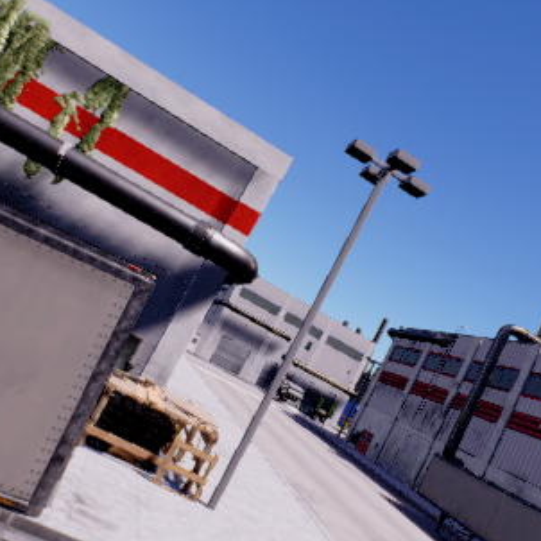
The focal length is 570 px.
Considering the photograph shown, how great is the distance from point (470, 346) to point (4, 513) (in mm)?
49500

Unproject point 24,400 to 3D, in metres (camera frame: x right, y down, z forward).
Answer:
(-2.57, 1.37, 6.14)

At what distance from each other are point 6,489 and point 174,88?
17.2 metres

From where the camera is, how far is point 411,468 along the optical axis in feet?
167

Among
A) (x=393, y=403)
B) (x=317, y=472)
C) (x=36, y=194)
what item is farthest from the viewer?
(x=393, y=403)

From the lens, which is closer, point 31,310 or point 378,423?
point 31,310

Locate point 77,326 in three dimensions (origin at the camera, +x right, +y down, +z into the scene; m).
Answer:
(-2.06, 0.61, 6.29)

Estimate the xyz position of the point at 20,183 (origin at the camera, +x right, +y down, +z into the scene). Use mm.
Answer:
(-8347, -2903, 19844)

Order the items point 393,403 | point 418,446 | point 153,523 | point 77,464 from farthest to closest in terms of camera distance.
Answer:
1. point 393,403
2. point 418,446
3. point 77,464
4. point 153,523

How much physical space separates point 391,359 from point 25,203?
52.7m

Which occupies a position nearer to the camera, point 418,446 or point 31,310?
point 31,310

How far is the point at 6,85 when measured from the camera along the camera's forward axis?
1988 centimetres

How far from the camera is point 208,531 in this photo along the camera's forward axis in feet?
40.2

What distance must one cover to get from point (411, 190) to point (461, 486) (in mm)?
23164

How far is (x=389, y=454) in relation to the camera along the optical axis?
182 ft

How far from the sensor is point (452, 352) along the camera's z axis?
54.9 metres

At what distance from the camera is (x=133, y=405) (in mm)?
15159

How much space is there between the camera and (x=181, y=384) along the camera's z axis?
122 feet

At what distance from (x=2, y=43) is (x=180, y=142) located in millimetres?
6406

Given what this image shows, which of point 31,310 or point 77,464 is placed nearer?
point 31,310

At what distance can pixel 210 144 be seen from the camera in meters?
21.3

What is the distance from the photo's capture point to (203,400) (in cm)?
3457

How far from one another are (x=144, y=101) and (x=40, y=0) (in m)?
4.54
